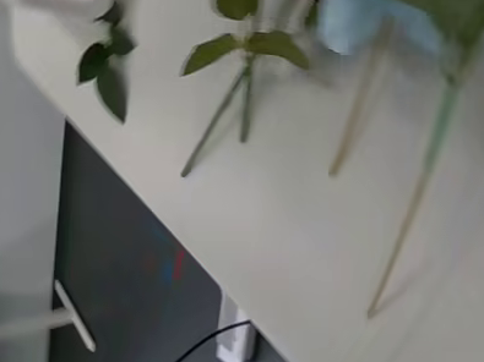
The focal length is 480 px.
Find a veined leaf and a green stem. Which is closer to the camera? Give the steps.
Veined leaf: at (212, 50), depth ≈ 36.9 cm
Green stem: at (235, 86), depth ≈ 42.2 cm
Depths: 36.9 < 42.2
Closer: veined leaf
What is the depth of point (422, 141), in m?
0.297
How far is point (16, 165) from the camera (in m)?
2.536
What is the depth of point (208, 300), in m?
1.836
